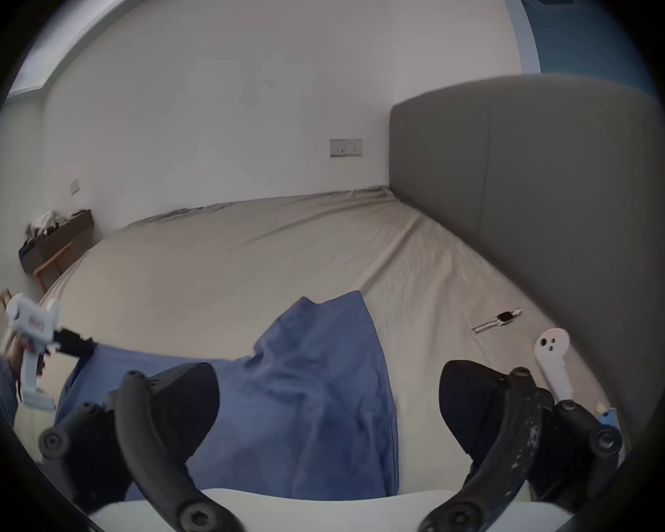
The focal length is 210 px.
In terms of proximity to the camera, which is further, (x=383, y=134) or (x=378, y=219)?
(x=383, y=134)

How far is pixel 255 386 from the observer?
0.24m

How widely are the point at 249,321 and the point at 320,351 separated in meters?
0.14

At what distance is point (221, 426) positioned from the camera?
0.616 feet

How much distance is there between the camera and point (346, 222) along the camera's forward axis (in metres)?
0.72

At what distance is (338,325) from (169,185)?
52.19 inches

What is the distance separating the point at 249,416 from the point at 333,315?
20.7 centimetres

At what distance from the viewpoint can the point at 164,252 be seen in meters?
0.61

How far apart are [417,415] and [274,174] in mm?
1180

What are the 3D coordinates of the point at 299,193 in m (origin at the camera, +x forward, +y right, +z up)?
(1.141, -0.186, 0.413)

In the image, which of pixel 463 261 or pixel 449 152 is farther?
pixel 449 152

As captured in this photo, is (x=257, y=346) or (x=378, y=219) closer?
(x=257, y=346)

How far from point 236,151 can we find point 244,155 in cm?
5.2

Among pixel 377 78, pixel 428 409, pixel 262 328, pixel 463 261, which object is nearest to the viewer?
pixel 428 409

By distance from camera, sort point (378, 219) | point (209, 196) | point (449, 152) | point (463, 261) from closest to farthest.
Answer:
point (463, 261) → point (449, 152) → point (378, 219) → point (209, 196)

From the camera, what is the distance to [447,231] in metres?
0.64

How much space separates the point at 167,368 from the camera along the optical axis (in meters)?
0.25

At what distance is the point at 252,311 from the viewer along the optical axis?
1.208 ft

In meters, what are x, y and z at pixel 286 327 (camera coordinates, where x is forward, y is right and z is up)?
(0.332, -0.076, -0.101)

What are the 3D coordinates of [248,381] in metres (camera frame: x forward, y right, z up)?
(0.248, -0.116, -0.160)

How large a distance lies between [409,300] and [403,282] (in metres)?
0.06

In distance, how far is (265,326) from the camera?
338mm

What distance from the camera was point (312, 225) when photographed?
712mm
